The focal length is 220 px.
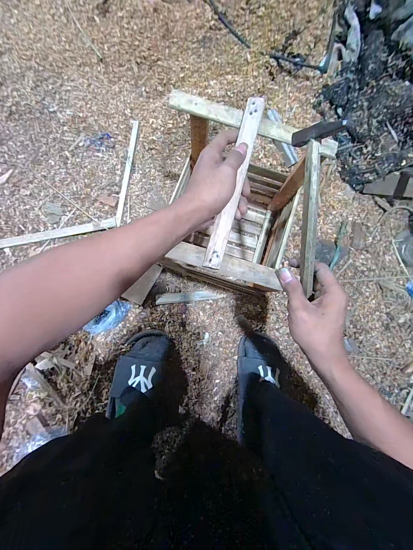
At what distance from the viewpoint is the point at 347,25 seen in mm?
545

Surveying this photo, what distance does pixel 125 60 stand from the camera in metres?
0.568

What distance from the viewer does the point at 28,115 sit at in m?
0.559

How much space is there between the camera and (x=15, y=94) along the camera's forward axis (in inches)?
21.94

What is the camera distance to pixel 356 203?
0.615m

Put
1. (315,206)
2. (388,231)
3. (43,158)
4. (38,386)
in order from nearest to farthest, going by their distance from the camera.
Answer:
(315,206), (38,386), (43,158), (388,231)

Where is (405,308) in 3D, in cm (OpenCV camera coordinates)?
(54.1, 9.1, 60.9)

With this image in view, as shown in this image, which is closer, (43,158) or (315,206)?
(315,206)

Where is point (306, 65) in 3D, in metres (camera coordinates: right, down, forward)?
(0.250, -0.522, 0.558)

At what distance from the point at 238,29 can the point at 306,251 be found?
59.0cm

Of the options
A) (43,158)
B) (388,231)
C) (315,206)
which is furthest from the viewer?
(388,231)

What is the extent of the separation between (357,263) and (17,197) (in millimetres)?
875

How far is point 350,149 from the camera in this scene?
0.590 m

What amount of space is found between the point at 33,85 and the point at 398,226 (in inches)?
40.84

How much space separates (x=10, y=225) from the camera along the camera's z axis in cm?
52.7

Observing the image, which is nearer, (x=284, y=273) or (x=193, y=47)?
(x=284, y=273)

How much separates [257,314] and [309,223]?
311mm

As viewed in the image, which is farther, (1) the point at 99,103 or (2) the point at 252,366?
(1) the point at 99,103

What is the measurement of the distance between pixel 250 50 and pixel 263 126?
0.377m

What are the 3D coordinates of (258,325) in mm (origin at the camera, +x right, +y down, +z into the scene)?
(128, 126, 552)

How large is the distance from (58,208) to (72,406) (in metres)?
0.451

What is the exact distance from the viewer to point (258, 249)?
0.574 metres

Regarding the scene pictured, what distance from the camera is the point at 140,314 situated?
511 millimetres
